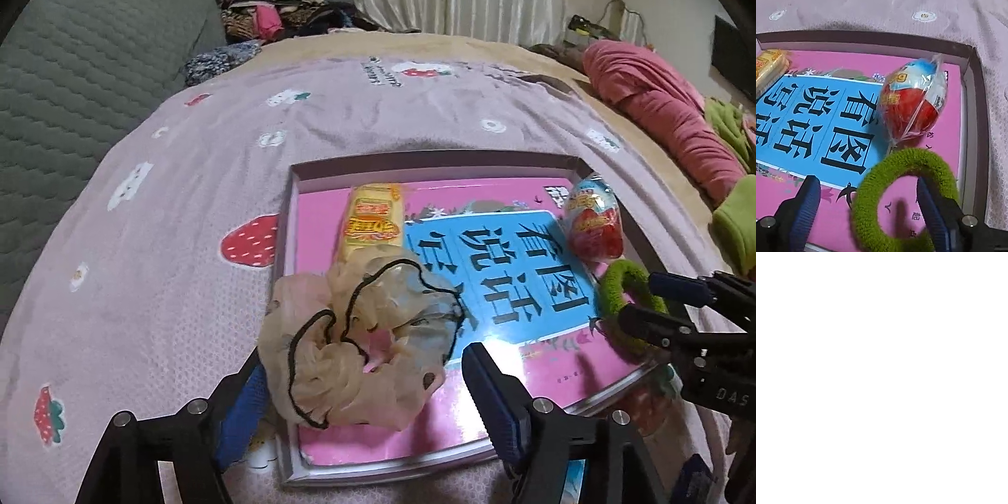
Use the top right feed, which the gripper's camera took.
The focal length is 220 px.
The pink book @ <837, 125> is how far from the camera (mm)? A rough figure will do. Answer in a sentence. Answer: Seen from the camera, the pink book @ <837, 125> lies at a depth of 195 mm.
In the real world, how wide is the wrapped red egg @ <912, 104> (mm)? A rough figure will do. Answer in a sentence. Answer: The estimated width of the wrapped red egg @ <912, 104> is 54 mm.
